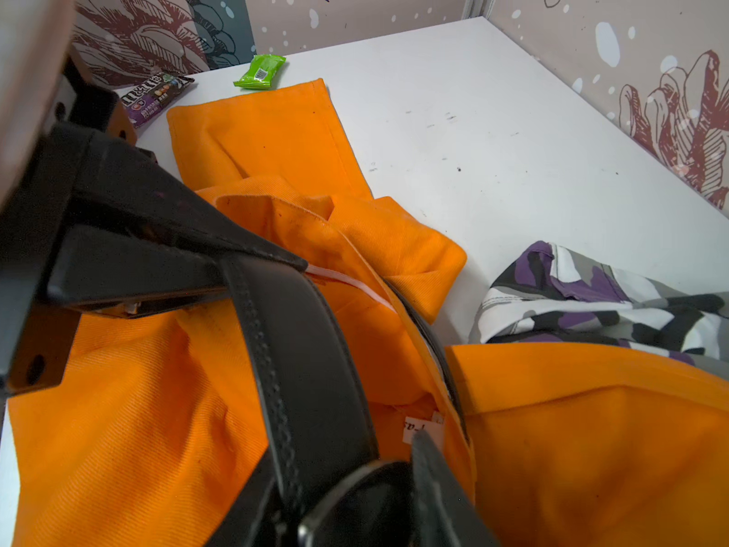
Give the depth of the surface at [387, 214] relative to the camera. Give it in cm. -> 26.8 cm
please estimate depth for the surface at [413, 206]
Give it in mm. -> 363 mm
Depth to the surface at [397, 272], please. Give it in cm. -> 25.4 cm
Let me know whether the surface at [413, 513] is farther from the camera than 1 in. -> yes
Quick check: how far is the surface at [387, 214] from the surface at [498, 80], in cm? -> 38.7 cm
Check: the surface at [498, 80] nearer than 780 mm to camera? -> yes
